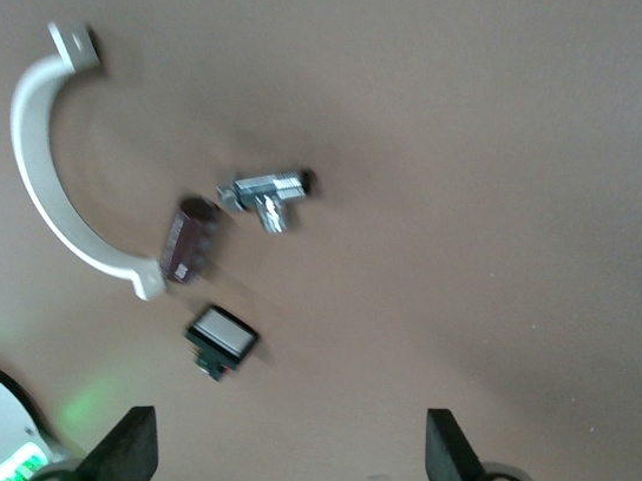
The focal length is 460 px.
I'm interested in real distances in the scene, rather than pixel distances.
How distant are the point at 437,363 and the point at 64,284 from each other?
1.122 feet

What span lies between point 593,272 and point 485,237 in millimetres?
61

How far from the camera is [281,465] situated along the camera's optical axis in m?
0.42

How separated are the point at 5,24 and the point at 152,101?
0.420 feet

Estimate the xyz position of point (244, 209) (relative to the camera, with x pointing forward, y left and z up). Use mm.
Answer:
(312, 52, 21)

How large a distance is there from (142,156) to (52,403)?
36.0cm

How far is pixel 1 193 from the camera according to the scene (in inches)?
15.93

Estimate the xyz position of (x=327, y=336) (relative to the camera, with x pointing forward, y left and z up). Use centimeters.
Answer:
(33.8, -0.5, -7.2)

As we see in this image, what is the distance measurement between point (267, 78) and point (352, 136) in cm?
6.2

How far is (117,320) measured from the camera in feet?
1.37

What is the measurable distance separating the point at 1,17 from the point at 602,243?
0.42 m

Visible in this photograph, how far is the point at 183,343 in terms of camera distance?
397mm

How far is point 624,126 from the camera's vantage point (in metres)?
0.22

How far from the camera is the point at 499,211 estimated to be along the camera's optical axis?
0.26 metres

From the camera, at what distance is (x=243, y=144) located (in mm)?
300

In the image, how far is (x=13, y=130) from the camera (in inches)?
13.37

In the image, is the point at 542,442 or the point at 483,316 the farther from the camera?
the point at 542,442

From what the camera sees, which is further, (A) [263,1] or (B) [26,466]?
(B) [26,466]

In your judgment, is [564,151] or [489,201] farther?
[489,201]

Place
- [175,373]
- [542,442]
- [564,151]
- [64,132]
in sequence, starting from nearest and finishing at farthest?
[564,151] → [542,442] → [64,132] → [175,373]

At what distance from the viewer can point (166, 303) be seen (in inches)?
15.15

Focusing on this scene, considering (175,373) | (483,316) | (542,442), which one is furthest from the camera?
(175,373)

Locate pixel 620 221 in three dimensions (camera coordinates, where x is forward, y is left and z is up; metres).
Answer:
(0.240, -0.157, 0.010)
